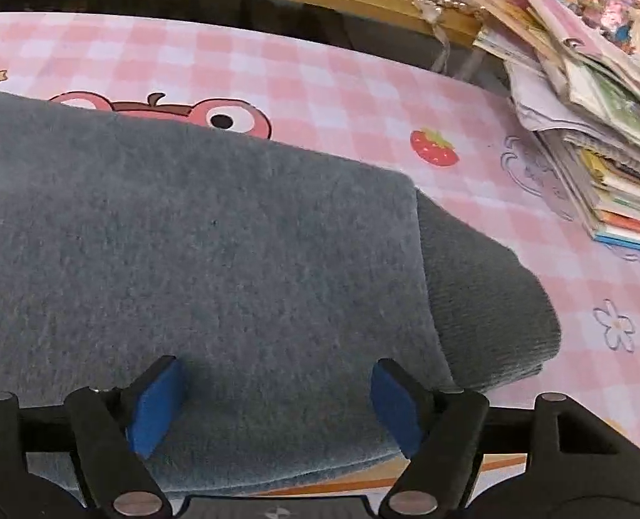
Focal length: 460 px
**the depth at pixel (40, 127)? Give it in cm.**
19 cm.

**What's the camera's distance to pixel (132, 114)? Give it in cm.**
25 cm.

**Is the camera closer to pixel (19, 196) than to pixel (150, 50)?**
Yes.

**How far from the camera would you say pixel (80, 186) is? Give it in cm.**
18 cm.

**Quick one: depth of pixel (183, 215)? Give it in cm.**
19 cm.

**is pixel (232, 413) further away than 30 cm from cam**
No.

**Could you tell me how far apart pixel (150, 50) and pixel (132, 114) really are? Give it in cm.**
8 cm.

